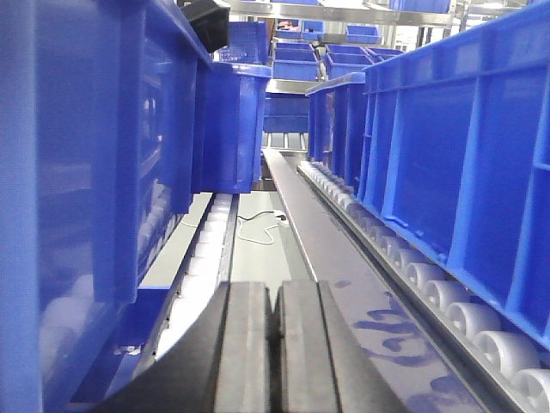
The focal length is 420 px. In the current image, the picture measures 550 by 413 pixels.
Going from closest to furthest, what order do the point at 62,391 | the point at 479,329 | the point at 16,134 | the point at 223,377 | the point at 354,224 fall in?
the point at 223,377, the point at 16,134, the point at 62,391, the point at 479,329, the point at 354,224

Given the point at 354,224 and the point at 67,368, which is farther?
the point at 354,224

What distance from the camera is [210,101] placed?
0.560 meters

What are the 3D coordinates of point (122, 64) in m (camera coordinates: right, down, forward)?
(-0.068, -0.058, 0.202)

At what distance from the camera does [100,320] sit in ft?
0.726

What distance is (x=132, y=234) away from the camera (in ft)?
0.710

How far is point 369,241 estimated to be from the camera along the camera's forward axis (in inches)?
17.20

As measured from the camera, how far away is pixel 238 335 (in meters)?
0.085

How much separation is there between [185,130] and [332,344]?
12.60 inches

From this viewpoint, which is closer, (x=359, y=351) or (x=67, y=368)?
(x=359, y=351)

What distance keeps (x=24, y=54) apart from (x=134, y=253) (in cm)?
12.1

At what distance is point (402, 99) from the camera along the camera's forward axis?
1.287ft

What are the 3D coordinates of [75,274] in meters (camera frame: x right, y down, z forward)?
(-0.080, 0.036, 0.180)

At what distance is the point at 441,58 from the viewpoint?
0.308 metres

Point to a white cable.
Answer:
[270,243]

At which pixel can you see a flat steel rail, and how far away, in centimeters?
(344,274), 36.4 centimeters

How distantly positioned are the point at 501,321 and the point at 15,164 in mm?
268

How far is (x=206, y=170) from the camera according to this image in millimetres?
600

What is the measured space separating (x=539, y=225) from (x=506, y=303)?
0.151 feet
